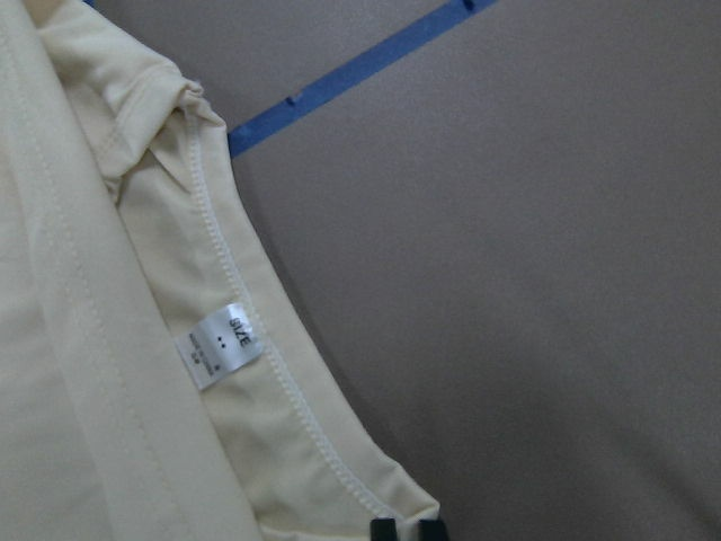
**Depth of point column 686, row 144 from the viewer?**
17.4 cm

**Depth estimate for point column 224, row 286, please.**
17.7 cm

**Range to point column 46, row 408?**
17.7 cm

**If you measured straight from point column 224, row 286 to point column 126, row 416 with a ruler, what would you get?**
5.1 cm

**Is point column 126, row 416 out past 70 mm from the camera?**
Yes

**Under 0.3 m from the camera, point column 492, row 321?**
Yes

